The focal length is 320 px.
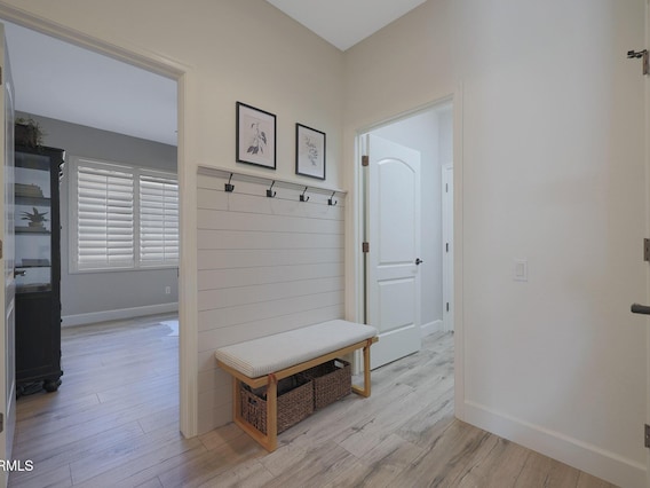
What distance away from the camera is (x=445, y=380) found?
2.66m

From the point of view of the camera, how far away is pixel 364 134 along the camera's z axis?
9.22 ft

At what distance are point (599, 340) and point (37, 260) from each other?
3.73 m

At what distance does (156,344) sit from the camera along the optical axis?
3590 mm

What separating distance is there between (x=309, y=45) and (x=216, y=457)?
2937mm

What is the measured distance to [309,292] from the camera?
8.32 feet

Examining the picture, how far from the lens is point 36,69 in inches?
115

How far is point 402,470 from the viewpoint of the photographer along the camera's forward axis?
1628 millimetres

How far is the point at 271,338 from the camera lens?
2.18m

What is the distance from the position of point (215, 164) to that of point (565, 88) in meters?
2.00

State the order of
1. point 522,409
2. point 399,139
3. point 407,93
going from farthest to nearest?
1. point 399,139
2. point 407,93
3. point 522,409

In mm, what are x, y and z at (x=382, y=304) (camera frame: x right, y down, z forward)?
(536, 564, 2970)

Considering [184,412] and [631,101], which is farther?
[184,412]

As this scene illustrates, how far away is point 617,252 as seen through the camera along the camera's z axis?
157 centimetres

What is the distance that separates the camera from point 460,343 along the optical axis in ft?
6.88

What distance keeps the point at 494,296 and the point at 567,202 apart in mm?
642

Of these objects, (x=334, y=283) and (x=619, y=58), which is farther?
(x=334, y=283)

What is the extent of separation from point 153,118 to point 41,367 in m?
3.11

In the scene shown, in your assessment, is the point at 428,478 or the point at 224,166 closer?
the point at 428,478

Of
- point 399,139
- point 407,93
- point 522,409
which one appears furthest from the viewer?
point 399,139

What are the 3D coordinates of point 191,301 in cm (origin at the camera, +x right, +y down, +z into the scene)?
(-79, 34, 185)

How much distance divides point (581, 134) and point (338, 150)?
168 cm

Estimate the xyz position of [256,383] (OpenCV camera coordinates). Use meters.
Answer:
(-0.37, 0.76, 1.71)
